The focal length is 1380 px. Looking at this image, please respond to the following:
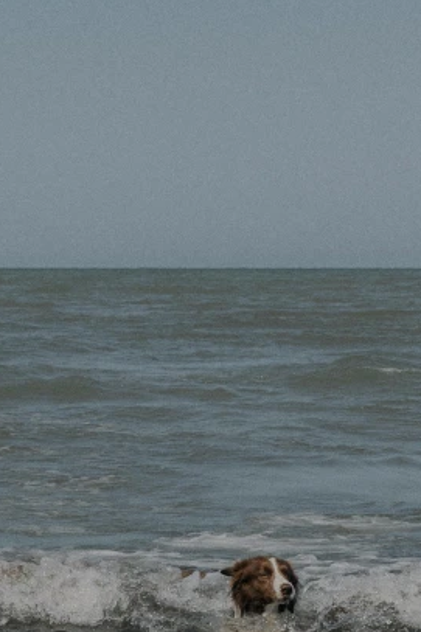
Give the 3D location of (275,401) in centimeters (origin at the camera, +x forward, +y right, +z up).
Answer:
(2189, 104, -136)

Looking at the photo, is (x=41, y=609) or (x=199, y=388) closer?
(x=41, y=609)

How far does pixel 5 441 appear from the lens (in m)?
17.7

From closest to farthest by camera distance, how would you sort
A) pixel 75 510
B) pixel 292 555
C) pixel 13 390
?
pixel 292 555, pixel 75 510, pixel 13 390

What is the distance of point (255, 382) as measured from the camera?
79.8 ft

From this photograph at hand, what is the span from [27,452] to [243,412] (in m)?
4.55

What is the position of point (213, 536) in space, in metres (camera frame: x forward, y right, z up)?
(12.02, 0.03, -1.93)

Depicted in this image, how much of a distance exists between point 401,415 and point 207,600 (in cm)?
1115

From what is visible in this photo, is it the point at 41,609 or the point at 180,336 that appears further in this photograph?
the point at 180,336

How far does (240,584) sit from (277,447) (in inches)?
331

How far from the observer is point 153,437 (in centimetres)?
1786

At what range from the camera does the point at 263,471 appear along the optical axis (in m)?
15.4

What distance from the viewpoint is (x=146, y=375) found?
25.5 m

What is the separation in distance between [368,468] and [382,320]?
26229mm

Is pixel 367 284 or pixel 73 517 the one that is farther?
pixel 367 284

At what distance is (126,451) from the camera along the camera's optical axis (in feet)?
55.3

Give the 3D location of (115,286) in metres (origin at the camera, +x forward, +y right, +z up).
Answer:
(69.13, -4.73, 1.46)

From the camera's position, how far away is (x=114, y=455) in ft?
54.2

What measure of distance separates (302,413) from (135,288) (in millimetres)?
47343

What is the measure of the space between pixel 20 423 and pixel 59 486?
489cm

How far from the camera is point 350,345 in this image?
33.3 metres

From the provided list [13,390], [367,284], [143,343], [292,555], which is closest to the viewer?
[292,555]

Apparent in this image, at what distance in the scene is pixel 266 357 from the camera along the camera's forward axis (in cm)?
2947
